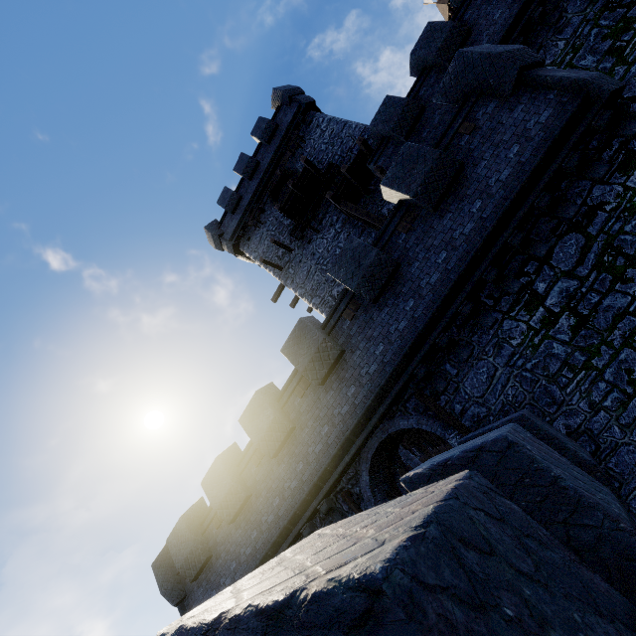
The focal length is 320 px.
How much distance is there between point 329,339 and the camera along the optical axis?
9711 millimetres

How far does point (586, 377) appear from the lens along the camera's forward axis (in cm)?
673

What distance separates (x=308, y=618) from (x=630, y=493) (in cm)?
823

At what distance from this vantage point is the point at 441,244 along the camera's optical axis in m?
8.50

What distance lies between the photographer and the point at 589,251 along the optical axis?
705 centimetres

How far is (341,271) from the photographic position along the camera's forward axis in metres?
9.61

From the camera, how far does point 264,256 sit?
2000cm

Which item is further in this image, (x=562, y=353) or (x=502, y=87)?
(x=502, y=87)

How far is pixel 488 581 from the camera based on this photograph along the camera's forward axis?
42.6 inches

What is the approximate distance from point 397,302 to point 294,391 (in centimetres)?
440

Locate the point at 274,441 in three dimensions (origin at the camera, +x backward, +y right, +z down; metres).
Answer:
(-10.23, -1.39, 3.98)

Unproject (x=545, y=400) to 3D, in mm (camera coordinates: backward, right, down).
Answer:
(-7066, 5046, 1844)

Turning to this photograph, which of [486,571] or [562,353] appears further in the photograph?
[562,353]

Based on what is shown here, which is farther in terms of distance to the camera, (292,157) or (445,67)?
(292,157)

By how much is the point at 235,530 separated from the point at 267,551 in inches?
64.0

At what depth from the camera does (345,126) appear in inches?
706

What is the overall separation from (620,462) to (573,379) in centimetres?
169

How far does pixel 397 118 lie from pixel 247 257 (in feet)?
43.5

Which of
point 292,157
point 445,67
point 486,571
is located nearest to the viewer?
point 486,571

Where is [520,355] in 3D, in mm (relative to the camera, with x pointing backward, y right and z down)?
(-7477, 4755, 876)

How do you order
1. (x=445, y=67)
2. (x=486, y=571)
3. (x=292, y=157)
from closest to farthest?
(x=486, y=571) < (x=445, y=67) < (x=292, y=157)

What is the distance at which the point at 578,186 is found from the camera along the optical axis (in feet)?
24.2

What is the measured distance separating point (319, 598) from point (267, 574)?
0.76m
